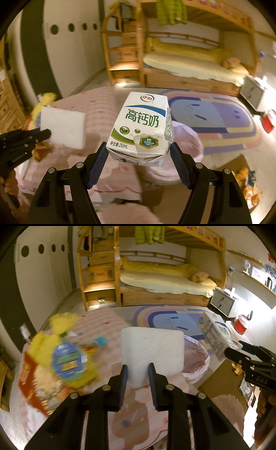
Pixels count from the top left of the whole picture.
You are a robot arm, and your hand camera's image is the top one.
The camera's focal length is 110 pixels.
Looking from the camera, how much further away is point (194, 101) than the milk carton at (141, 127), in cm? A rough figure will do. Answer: 95
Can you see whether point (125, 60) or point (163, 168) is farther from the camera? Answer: point (125, 60)
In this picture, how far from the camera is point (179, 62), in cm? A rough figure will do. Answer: 110
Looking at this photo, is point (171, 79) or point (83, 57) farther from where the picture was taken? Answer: point (83, 57)
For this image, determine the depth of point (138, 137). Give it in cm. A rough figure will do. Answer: 12
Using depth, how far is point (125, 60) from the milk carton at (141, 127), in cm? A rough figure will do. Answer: 163
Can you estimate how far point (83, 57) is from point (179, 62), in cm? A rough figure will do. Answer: 154
